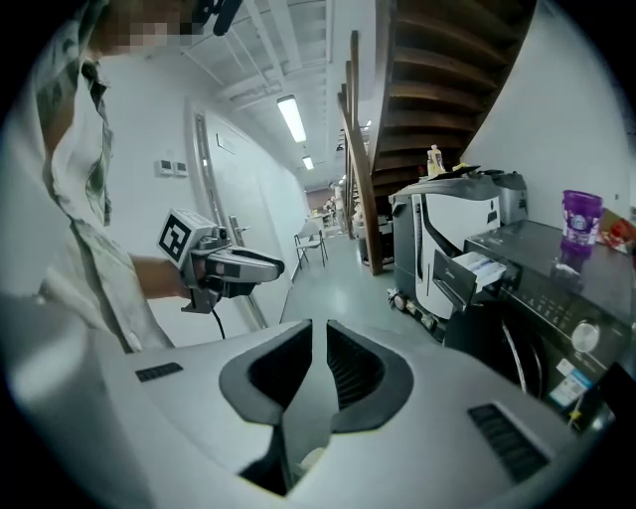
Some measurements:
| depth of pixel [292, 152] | 350 centimetres |
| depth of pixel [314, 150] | 360 centimetres |
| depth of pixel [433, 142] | 128 centimetres |
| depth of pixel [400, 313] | 125 centimetres |
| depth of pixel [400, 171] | 171 centimetres |
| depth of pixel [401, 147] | 133 centimetres |
